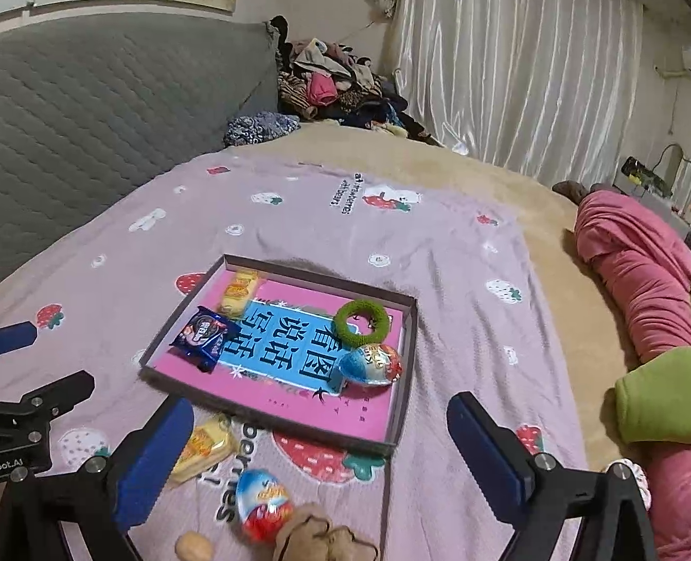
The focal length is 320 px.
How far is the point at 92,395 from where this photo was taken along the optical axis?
26.9 cm

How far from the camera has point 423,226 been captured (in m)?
0.67

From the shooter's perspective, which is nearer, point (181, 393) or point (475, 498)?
point (475, 498)

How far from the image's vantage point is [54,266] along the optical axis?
0.41 metres

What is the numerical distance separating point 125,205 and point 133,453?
74.1 cm

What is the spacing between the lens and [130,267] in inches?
17.85

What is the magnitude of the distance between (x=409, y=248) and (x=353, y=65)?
5.730 ft

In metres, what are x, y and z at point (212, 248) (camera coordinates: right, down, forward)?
(-0.233, -0.060, 0.522)

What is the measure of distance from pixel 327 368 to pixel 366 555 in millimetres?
224

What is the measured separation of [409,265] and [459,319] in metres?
0.13

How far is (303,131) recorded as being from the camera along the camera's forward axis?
1.35 m

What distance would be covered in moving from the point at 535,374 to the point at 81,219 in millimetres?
1003

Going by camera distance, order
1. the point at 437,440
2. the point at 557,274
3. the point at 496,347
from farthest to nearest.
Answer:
the point at 557,274 → the point at 496,347 → the point at 437,440

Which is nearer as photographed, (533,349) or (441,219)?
(533,349)

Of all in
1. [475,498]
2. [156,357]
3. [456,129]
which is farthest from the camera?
[456,129]

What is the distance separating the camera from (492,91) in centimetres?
190.6

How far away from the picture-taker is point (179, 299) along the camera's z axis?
1.397 ft

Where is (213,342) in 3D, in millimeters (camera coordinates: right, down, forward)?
(-156, 73, 347)

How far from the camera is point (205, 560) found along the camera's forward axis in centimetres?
16.0

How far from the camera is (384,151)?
3.870ft

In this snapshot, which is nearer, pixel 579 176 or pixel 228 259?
pixel 228 259

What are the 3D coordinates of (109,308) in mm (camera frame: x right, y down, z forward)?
(-354, 35, 378)

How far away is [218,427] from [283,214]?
45.9cm
